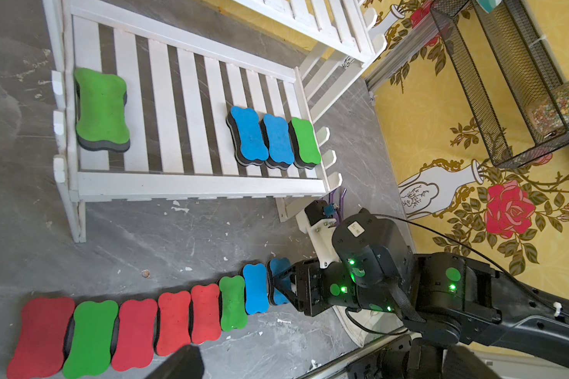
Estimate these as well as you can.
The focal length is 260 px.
the green eraser located at (102, 107) actual length - 72 mm
the green eraser located at (102, 107) camera depth - 235 mm
dist the green eraser located at (102, 107) to the white two-tier shelf located at (204, 185) - 105 mm
